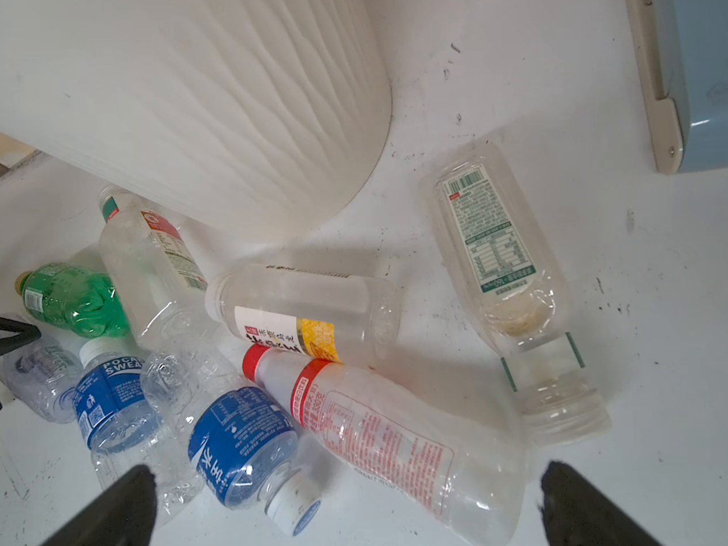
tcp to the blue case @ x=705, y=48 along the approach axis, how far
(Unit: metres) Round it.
0.17
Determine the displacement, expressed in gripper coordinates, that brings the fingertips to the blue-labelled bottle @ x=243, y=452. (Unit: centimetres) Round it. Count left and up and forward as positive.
[+7, -12, +11]
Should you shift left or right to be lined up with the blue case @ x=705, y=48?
right
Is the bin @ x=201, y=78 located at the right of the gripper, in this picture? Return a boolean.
false
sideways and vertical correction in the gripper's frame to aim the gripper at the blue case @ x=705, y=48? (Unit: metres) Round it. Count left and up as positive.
[-0.19, +0.09]
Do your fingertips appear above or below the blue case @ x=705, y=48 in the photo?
below
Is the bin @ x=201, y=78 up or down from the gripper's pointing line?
up
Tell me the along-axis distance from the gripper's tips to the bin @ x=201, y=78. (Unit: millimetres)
141
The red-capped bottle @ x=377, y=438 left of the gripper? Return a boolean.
false
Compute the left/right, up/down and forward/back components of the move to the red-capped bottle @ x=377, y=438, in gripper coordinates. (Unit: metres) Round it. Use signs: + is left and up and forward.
[-0.02, -0.09, +0.09]
